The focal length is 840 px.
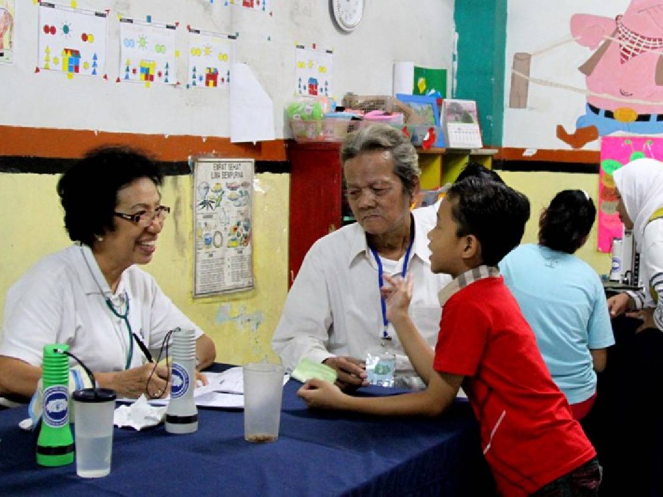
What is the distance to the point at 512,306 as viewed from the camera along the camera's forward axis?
2.08 meters

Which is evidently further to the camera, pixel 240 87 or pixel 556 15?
pixel 556 15

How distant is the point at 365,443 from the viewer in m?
1.89

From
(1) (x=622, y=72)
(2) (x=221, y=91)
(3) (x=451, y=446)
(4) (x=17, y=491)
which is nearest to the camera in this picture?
(4) (x=17, y=491)

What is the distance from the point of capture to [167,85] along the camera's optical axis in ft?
12.2

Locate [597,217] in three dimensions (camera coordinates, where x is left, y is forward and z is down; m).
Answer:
(-1.89, 5.99, -0.22)

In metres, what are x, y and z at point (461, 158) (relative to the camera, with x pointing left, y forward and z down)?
(-0.90, 5.83, -0.63)

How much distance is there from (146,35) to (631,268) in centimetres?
285

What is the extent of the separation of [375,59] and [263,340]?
77.0 inches

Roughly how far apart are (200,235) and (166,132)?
53cm

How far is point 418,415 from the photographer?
210 cm

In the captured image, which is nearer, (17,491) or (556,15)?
(17,491)

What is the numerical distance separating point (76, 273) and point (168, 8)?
1.70 m

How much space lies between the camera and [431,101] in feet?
17.7

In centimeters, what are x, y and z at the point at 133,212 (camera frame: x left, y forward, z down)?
(59, 250, -11)

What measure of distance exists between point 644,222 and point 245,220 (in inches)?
76.3

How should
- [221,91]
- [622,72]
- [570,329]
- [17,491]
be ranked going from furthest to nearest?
[622,72] > [221,91] > [570,329] > [17,491]

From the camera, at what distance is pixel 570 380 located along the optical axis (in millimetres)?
3310

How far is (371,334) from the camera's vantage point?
2.68 m

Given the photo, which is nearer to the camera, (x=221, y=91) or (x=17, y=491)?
(x=17, y=491)

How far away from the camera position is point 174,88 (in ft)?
12.4

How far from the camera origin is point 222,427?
6.46ft

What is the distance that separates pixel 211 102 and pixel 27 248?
1233 millimetres
